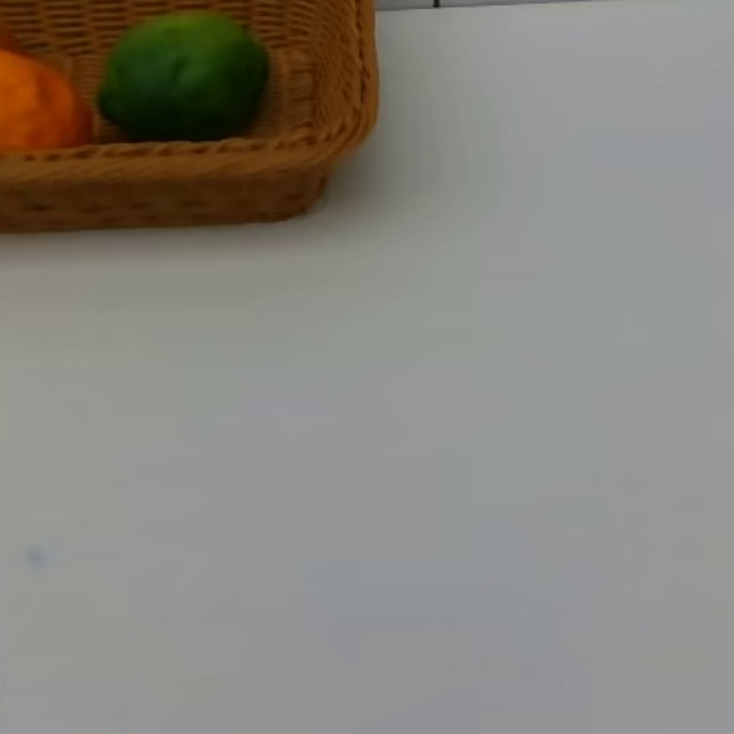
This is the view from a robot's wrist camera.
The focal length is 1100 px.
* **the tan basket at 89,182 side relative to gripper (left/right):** left
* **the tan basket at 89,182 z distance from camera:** 49.0 centimetres
